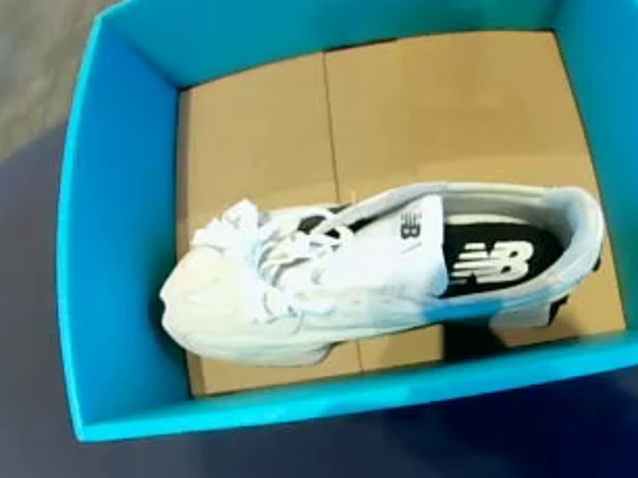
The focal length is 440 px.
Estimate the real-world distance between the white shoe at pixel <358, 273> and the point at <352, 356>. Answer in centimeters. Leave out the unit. 12.0
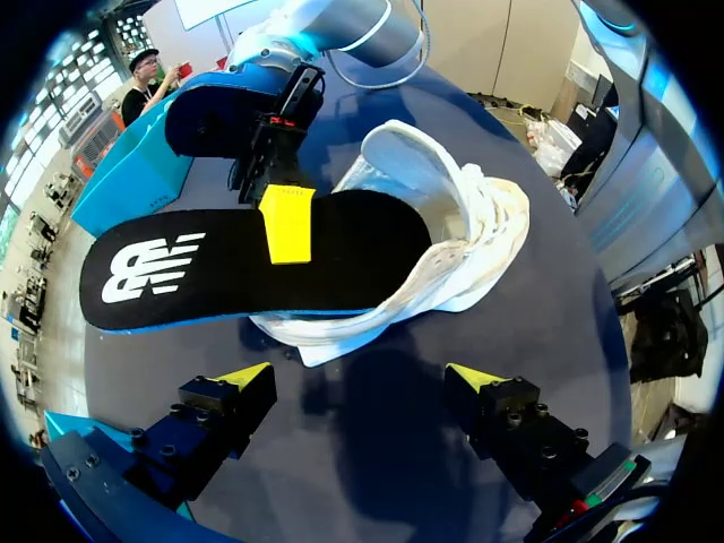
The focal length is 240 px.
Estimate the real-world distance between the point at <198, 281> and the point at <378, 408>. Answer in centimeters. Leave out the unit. 17.7
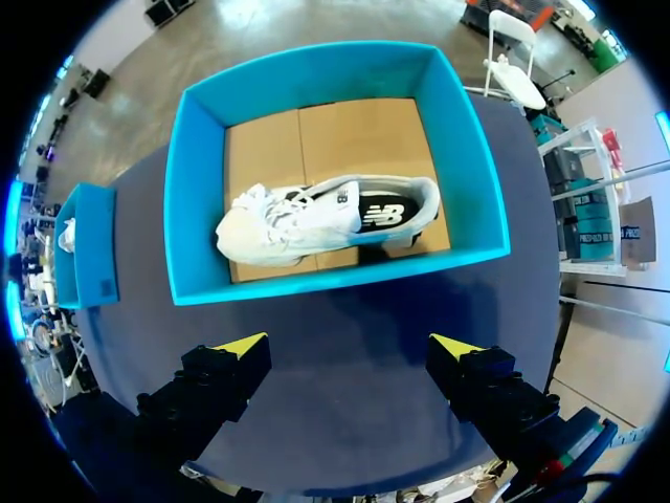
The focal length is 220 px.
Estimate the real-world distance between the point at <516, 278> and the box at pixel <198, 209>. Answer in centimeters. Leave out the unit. 54.3
